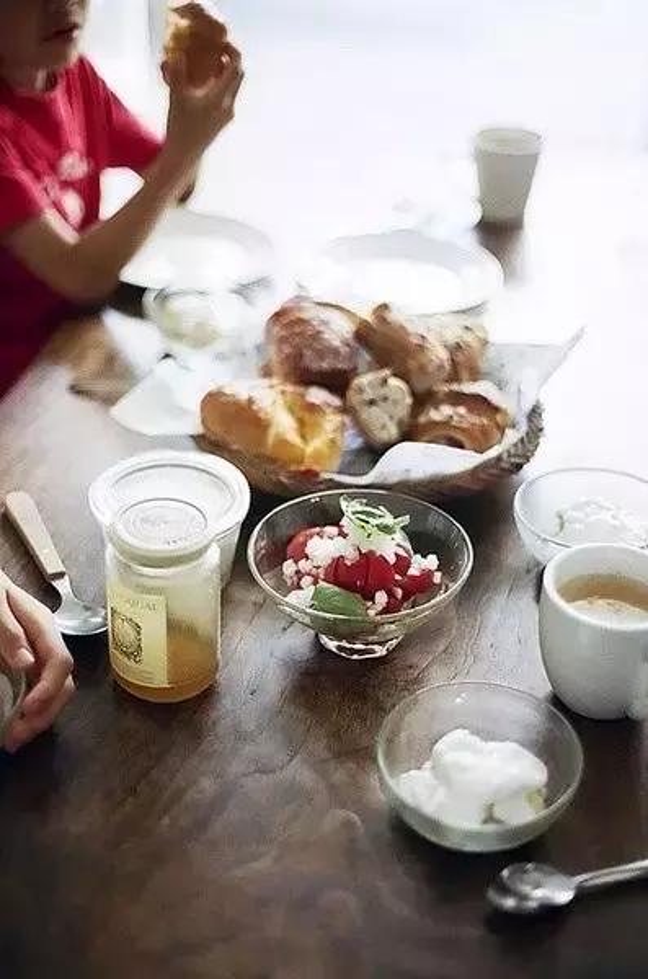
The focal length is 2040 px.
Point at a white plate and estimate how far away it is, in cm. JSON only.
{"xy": [403, 273], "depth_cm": 189.1}
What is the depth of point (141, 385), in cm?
163.2
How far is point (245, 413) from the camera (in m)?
1.492
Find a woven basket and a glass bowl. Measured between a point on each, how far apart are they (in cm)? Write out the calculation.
Woven basket: at (413, 487), depth ≈ 145.5 cm
Glass bowl: at (351, 627), depth ≈ 129.3 cm
Difference in the image plane ≈ 10.1 cm
Depth difference = 145.5 − 129.3 = 16.2 cm
Straight-line distance = √(difference in the image plane² + depth difference²) = √(10.1² + 16.2²) = 19.1 cm
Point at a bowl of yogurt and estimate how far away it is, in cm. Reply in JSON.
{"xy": [479, 766], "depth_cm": 118.4}
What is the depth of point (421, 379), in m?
1.565
